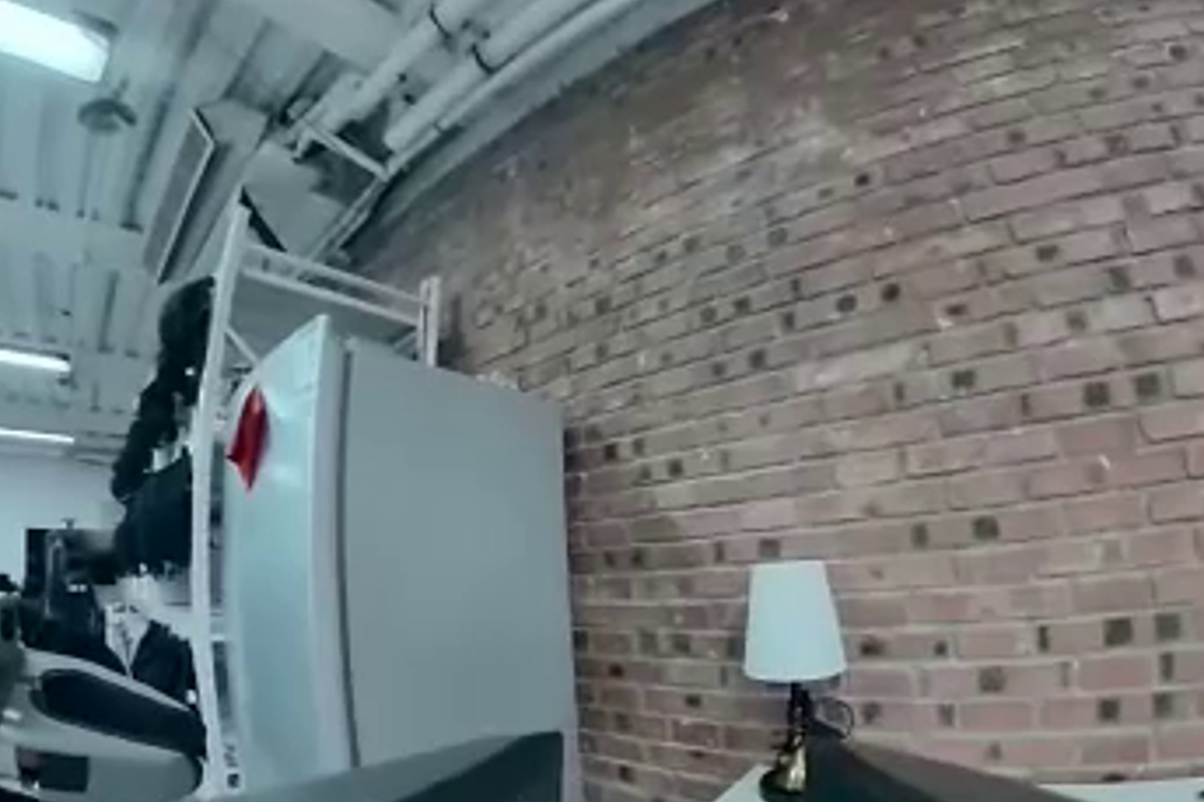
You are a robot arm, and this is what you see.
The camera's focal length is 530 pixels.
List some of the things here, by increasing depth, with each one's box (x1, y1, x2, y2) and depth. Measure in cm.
- white table lamp: [746, 560, 847, 798]; 73.8 cm
- white metal rack: [189, 207, 441, 798]; 112.2 cm

